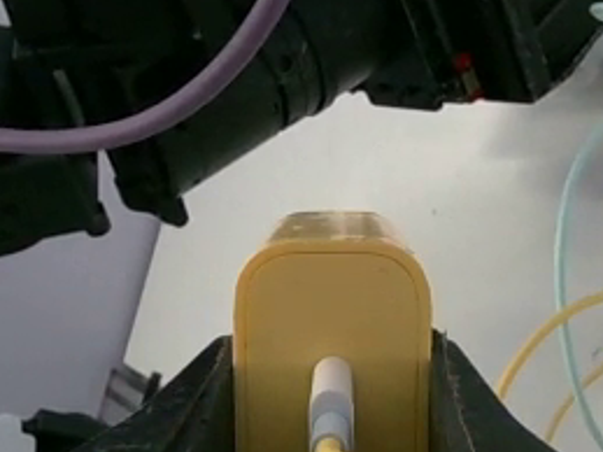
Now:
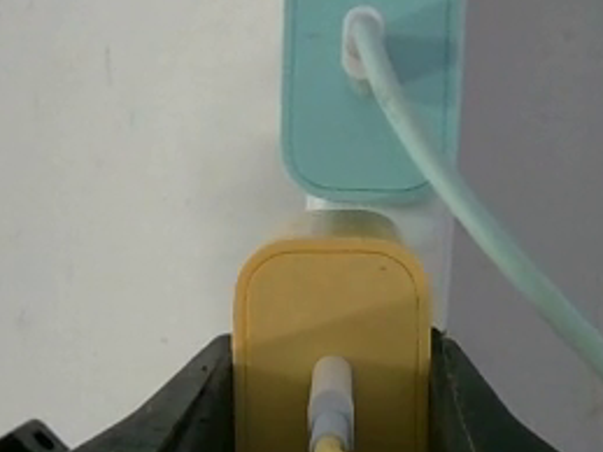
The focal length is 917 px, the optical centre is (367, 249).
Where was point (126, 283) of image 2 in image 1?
hidden
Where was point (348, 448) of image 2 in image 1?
on the gripper
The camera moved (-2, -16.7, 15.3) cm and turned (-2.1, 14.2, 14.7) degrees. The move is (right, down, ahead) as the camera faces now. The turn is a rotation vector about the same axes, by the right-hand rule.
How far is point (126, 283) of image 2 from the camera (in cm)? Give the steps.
Match in image 1: hidden, so can't triangulate
Estimated depth ≈ 37.4 cm
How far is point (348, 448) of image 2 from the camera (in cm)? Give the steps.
Match in image 1: it moves with the camera, so can't triangulate
Estimated depth ≈ 9.7 cm
